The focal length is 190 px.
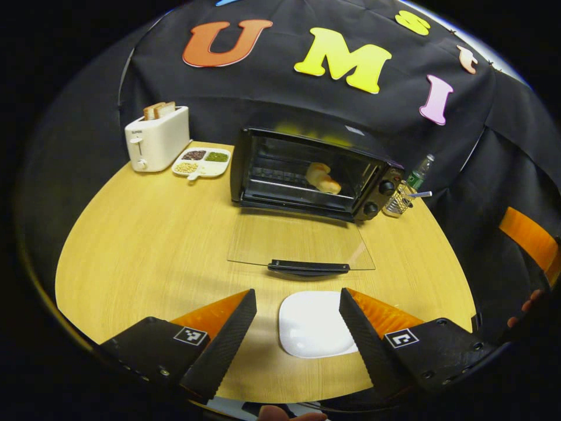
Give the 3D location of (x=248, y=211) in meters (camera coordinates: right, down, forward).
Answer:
(-0.069, 0.003, 0.393)

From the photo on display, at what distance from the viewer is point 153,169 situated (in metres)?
0.397

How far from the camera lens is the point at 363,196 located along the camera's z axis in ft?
1.175

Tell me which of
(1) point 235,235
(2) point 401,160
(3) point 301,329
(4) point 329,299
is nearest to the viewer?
(3) point 301,329

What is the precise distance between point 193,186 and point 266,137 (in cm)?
24.4

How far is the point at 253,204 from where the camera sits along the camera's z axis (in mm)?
374

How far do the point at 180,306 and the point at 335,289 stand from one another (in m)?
0.257

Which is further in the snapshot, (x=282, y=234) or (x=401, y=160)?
(x=401, y=160)

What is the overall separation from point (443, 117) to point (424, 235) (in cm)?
61.6

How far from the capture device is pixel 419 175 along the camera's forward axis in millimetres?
491

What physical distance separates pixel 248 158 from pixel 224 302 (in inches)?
10.29

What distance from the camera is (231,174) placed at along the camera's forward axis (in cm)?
33.0

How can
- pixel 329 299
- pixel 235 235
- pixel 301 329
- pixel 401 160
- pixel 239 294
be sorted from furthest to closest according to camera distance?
1. pixel 401 160
2. pixel 235 235
3. pixel 329 299
4. pixel 301 329
5. pixel 239 294

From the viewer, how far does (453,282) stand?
30.6cm

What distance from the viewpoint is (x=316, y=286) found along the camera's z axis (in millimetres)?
286

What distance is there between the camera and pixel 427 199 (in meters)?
0.807

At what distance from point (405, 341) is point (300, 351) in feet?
0.692

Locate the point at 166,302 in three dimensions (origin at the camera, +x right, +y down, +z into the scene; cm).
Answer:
(-18.3, 15.5, 21.6)

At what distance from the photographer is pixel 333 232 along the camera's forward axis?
1.272ft

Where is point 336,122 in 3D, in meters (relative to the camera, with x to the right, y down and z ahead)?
(0.192, -0.363, 0.582)

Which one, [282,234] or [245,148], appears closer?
[245,148]

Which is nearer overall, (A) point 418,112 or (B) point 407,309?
(B) point 407,309

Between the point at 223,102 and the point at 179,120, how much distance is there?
195 mm
